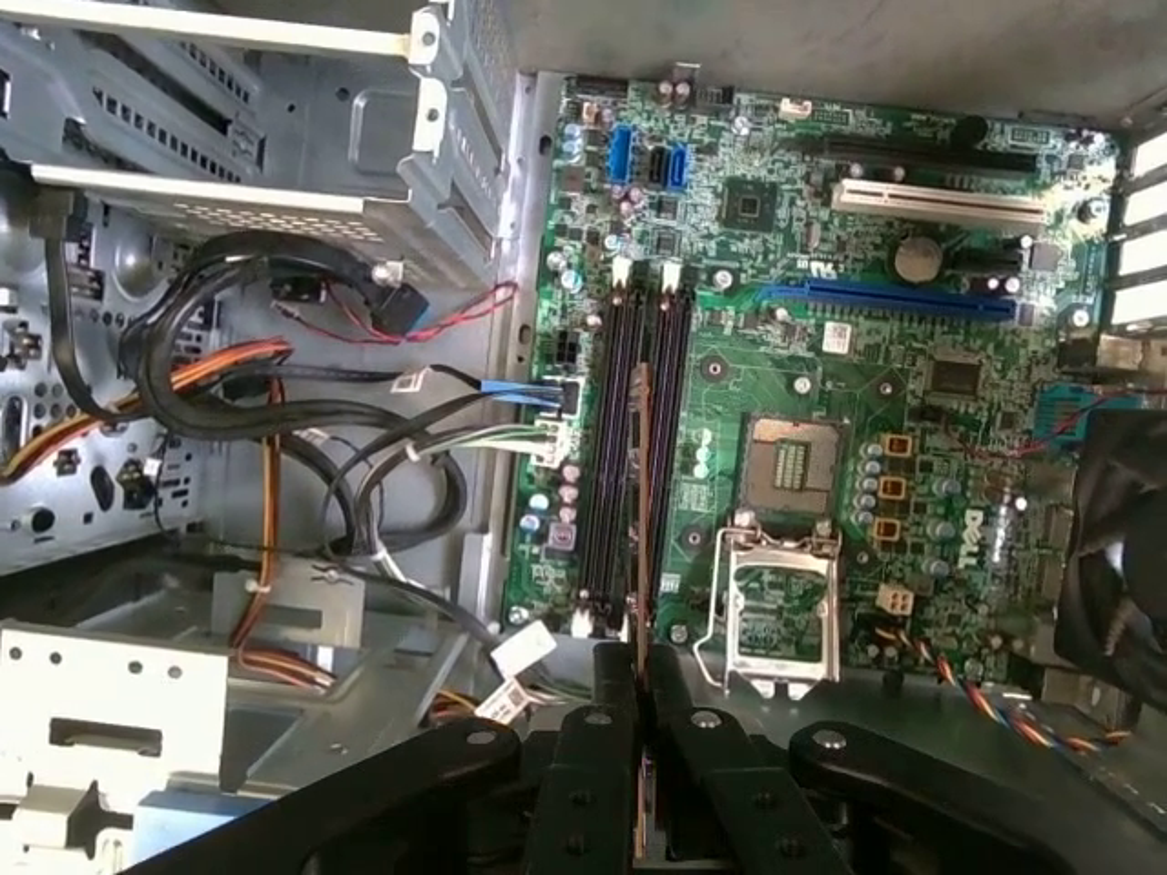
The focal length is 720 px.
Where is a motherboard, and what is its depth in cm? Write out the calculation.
Position in the image: (815, 319)
Endpoints: (781, 682), (846, 104)
Span in pixels = √((846 - 781)² + (682 - 104)²) = 582 px
Actual span ≈ 24.6 cm
Depth = focal length × actual span / span in pixels = 720 × 24.6 / 582 = 30.4 cm
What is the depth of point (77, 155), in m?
0.216
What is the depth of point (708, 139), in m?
0.308
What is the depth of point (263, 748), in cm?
19.8
